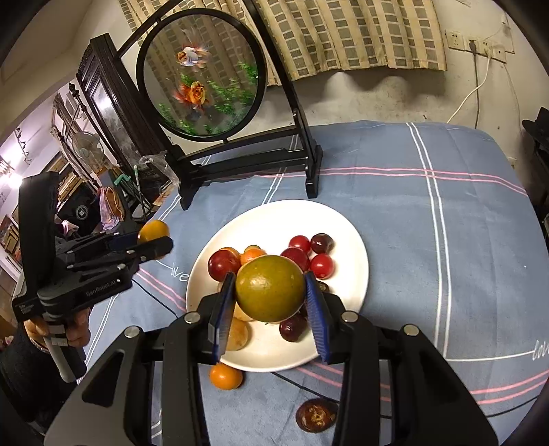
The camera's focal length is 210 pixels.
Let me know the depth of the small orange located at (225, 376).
About 19.0 centimeters from the camera.

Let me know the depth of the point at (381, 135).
About 39.3 centimeters from the camera.

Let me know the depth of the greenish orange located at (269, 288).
About 9.8 centimeters from the camera.

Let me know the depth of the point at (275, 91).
About 89.8 centimeters from the camera.

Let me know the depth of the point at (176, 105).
About 36.9 centimeters from the camera.

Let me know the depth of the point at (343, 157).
About 40.0 centimeters from the camera.

